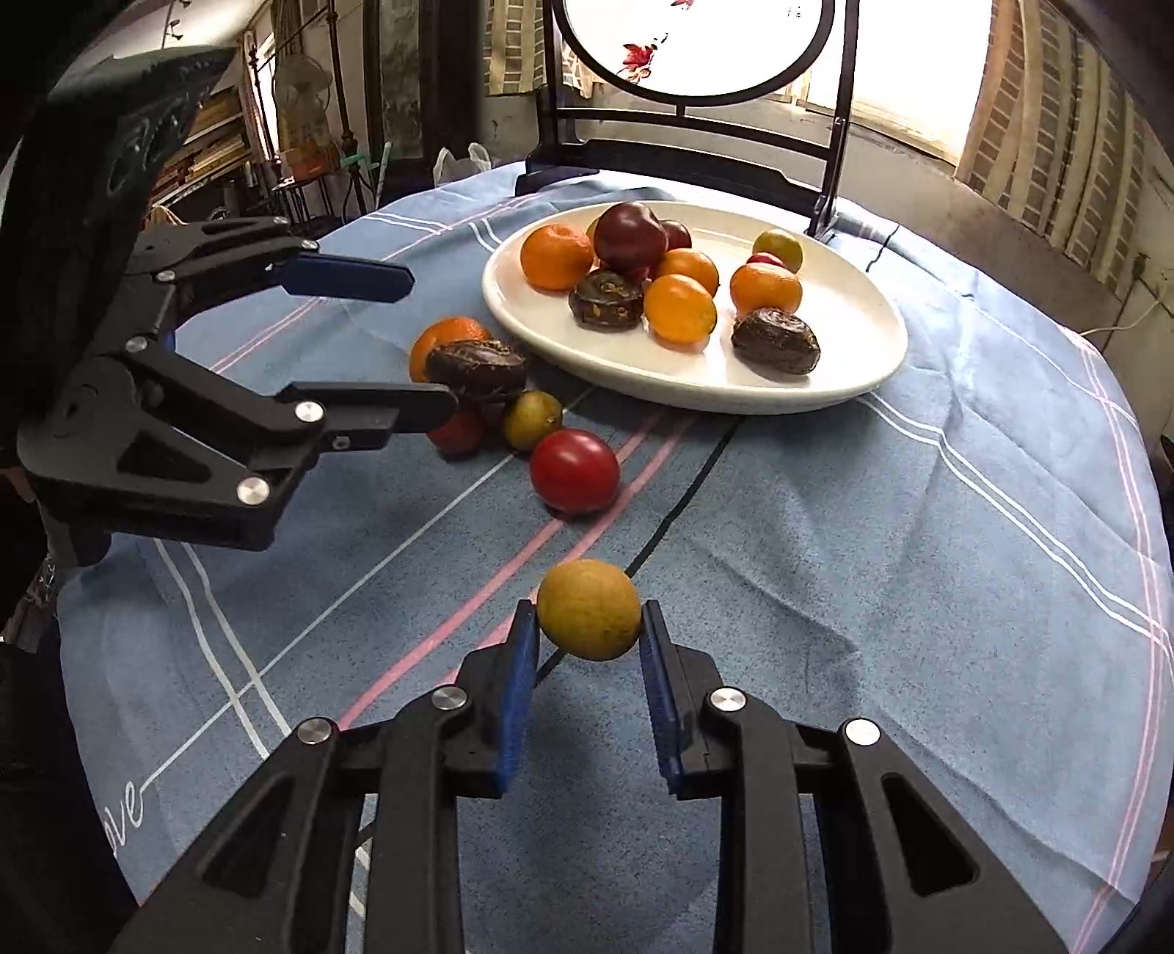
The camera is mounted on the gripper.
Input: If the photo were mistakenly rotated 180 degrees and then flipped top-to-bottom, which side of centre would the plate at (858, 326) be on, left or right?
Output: left
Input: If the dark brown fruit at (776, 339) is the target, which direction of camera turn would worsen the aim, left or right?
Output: left
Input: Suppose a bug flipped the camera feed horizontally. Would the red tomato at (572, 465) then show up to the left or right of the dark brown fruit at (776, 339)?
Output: right
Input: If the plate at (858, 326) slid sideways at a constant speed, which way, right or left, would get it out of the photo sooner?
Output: right
